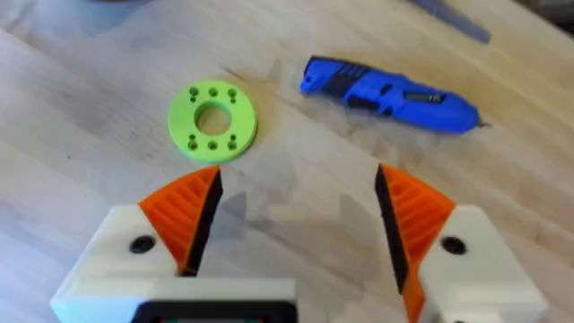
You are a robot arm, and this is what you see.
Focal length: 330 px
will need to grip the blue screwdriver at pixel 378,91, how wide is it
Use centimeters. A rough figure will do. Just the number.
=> 5
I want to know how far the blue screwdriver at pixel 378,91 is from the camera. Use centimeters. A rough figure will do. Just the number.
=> 35
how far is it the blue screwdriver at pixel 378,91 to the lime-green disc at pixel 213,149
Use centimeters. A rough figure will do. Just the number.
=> 18
